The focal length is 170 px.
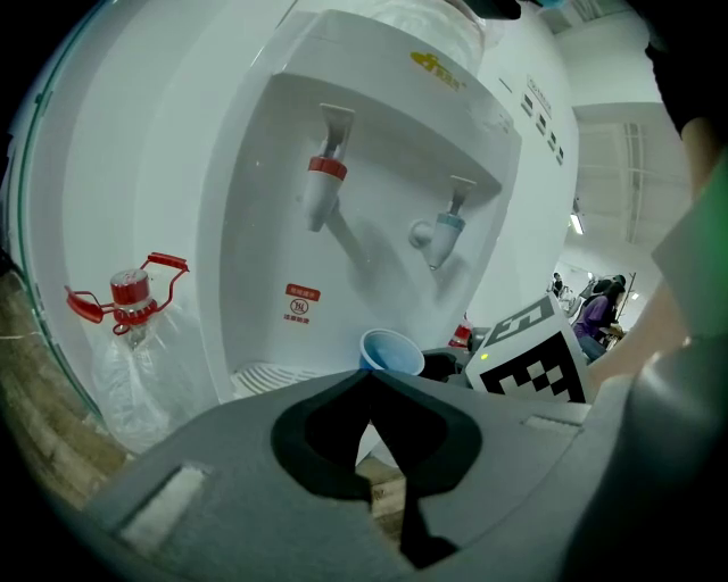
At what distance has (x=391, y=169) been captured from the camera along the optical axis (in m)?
0.14

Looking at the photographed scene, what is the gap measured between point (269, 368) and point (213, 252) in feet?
0.50

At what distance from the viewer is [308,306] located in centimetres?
17.7

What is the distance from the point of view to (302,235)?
0.15 metres

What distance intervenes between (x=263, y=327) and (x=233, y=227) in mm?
108

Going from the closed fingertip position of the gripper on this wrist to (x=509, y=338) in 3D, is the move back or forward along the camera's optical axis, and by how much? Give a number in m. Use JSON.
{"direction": "back", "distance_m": 0.020}

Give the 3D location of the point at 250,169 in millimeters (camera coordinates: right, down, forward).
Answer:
(-92, -96, 106)

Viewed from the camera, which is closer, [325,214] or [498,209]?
[325,214]

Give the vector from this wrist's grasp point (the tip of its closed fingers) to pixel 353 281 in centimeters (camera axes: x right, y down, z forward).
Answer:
(-2.1, -6.2, 6.9)

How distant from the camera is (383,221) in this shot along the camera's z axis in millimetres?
163

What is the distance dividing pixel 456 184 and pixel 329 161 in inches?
3.74

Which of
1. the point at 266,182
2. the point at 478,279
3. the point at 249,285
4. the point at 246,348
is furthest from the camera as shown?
the point at 478,279

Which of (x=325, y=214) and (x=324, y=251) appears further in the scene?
(x=324, y=251)

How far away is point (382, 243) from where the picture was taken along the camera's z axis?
0.17 m

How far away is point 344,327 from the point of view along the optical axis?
19.9 centimetres

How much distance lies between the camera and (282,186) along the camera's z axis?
125mm

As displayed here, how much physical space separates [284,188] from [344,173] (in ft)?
0.21

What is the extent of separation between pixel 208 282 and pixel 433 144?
0.751ft

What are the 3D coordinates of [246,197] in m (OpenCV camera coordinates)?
(-0.098, -0.076, 0.114)

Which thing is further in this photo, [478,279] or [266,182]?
[478,279]

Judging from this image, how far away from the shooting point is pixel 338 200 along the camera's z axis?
14.5cm

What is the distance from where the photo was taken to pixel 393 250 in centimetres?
17.8

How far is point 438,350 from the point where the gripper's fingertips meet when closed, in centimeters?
11.7

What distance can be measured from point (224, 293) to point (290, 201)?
101 mm

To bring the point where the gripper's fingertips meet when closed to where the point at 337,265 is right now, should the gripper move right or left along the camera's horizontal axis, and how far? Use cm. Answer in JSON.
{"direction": "left", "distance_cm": 3.7}

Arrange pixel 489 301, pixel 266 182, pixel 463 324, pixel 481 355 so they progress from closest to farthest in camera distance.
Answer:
pixel 481 355 < pixel 266 182 < pixel 463 324 < pixel 489 301

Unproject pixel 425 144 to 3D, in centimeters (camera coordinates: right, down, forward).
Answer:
(5.4, -13.1, 12.4)
